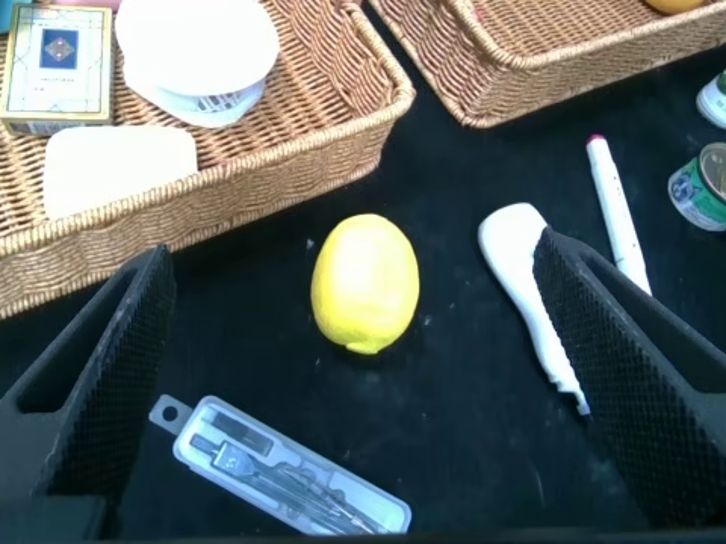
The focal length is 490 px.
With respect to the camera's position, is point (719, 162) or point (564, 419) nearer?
point (564, 419)

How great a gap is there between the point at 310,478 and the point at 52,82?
283 mm

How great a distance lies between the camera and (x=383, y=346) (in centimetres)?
27.7

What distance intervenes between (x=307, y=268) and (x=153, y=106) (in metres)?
0.15

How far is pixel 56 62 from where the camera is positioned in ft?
0.95

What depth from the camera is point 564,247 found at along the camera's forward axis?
11.5 centimetres

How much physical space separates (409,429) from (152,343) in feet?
0.71

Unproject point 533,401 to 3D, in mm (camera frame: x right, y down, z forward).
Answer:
(106, 82, 320)

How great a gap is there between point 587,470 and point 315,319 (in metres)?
0.19

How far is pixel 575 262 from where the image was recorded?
4.36 inches

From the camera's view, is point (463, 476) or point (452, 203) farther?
point (452, 203)

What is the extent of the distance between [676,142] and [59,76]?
510mm

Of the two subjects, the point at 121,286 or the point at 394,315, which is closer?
the point at 121,286

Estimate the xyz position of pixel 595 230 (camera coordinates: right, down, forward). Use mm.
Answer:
(179, -32, 399)

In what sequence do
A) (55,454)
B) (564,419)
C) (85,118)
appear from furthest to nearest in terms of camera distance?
1. (564,419)
2. (85,118)
3. (55,454)

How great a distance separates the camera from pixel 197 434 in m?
0.24

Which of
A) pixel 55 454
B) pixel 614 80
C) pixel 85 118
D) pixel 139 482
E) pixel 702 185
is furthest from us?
pixel 614 80

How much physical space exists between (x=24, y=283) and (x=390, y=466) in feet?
0.71

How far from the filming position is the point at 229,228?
30.7cm

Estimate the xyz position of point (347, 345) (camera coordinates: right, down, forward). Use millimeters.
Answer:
(-10, 41, 276)

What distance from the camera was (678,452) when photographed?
80 millimetres

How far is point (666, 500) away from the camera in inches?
3.28

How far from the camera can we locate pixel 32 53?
0.29 meters
